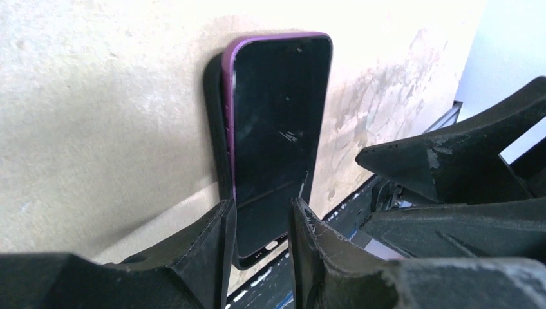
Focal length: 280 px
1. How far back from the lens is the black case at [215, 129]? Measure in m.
0.144 m.
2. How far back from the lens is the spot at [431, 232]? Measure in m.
0.136 m.
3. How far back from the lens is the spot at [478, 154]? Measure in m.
0.182 m.
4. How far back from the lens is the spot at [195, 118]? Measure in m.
0.140 m.
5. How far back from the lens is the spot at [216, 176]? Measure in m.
0.163 m.
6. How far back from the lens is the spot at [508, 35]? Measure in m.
0.498 m.
